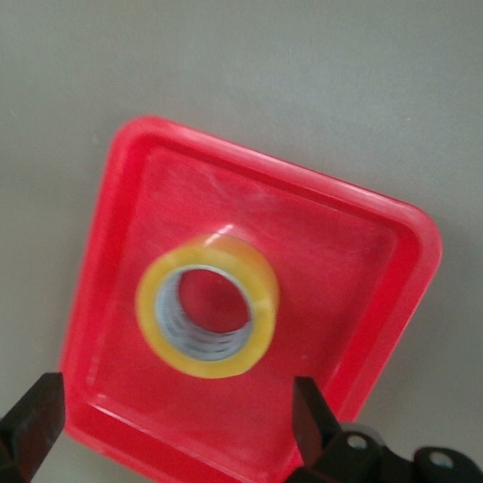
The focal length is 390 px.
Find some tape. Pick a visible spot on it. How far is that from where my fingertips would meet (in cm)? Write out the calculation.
Where the fingertips would meet: pixel (182, 384), depth ≈ 16.4 cm
Tape: pixel (197, 351), depth ≈ 32.8 cm
Ahead = object depth - fingertip depth = 32.8 - 16.4 = 16.4 cm
Right of the fingertips ≈ 0.2 cm
Down from the fingertips ≈ 3.2 cm
Straight-line distance = √(ahead² + right² + down²) = √(16.4² + 0.2² + 3.2²) = 16.7 cm
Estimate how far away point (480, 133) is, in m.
0.274
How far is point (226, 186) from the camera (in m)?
0.329
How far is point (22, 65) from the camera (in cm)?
35.4
